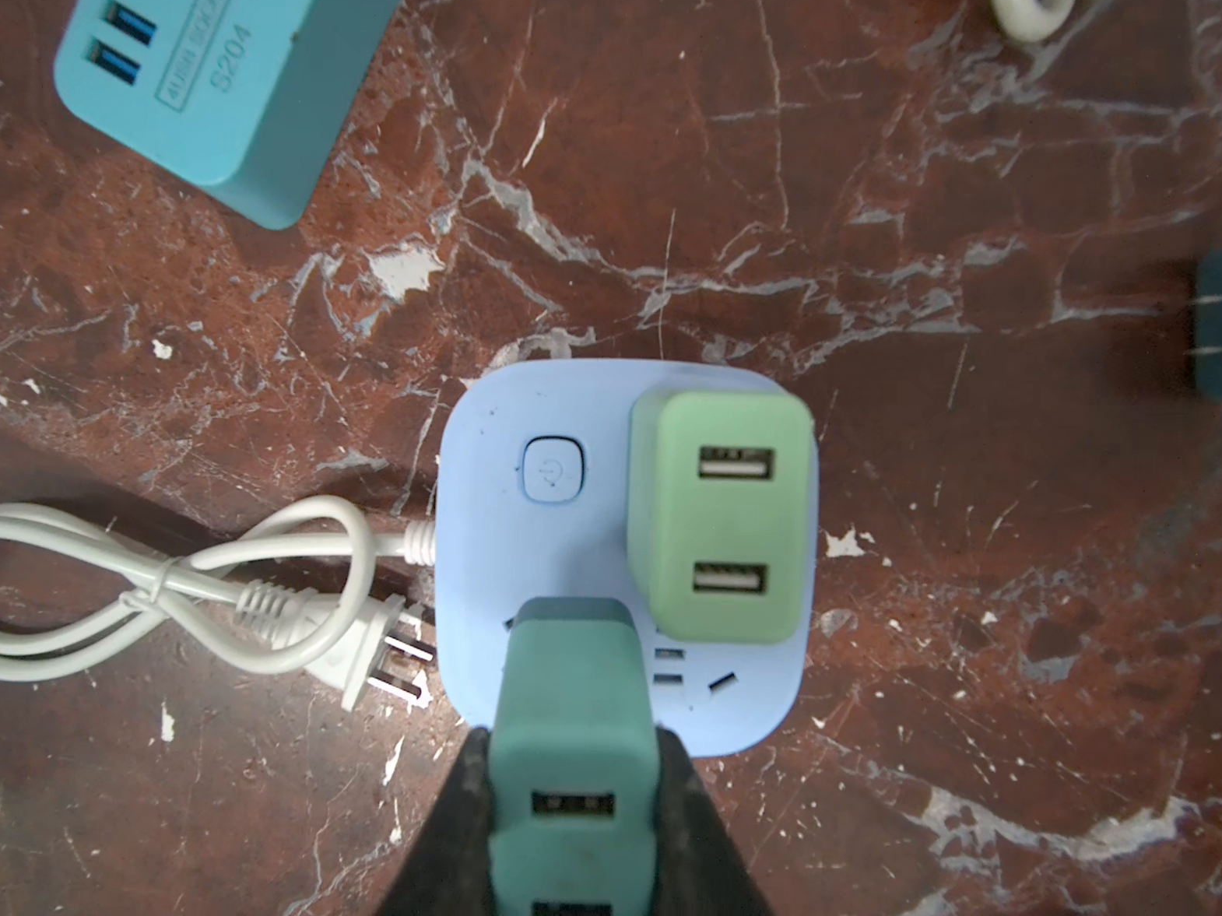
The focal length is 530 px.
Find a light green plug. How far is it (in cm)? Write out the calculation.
Pixel: (721, 447)
Edge pixels: (718, 641), (723, 391)
Apparent span = sqrt((723 - 718)^2 + (641 - 391)^2) = 250 px
Physical span: about 4.0 cm
Depth = focal length * physical span / apparent span = 530 * 4.0 / 250 = 8.5 cm
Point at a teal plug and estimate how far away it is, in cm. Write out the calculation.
Pixel: (571, 762)
Edge pixels: (489, 757), (658, 757)
Apparent span = 658 - 489 = 169 px
Physical span: about 2.5 cm
Depth = focal length * physical span / apparent span = 530 * 2.5 / 169 = 7.8 cm
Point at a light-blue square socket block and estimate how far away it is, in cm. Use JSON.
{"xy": [218, 74], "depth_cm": 12.6}
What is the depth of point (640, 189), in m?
0.157
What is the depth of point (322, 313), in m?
0.161
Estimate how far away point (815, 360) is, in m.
0.161
